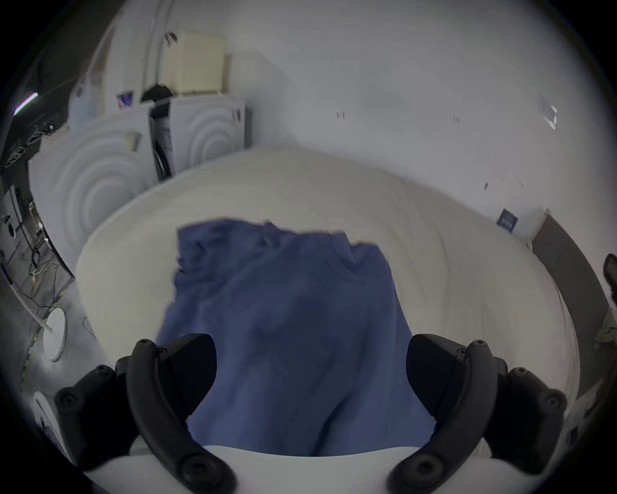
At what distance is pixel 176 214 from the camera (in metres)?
0.378

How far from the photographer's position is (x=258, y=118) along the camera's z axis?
1.048 metres

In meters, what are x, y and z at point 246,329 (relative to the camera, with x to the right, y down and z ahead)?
(-0.080, 0.105, 0.214)

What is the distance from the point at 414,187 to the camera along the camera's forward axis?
0.774 m

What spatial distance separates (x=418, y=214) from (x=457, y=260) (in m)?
0.209

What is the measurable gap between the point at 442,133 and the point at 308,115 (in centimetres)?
79.5

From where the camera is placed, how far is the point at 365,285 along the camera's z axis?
29.6cm

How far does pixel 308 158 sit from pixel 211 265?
2.335ft

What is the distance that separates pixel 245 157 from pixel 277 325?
0.752 meters

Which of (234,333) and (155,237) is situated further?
(155,237)

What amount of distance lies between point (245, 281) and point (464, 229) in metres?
0.767

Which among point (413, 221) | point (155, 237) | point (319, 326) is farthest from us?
point (413, 221)

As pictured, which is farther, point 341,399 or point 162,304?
point 162,304

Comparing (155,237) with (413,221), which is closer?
(155,237)

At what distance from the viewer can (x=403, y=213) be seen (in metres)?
0.520

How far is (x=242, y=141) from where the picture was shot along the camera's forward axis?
3.414 ft

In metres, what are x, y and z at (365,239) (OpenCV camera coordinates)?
(0.126, -0.017, 0.390)

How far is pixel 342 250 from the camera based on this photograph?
0.312m

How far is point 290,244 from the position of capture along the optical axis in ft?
1.015

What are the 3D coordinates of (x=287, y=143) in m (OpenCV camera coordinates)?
(-0.144, -0.701, 1.101)

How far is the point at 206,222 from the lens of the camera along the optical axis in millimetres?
349

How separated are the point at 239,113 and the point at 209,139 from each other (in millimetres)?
292

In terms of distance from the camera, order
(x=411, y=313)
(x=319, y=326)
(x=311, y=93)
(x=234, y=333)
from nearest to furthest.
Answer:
(x=234, y=333) < (x=319, y=326) < (x=411, y=313) < (x=311, y=93)
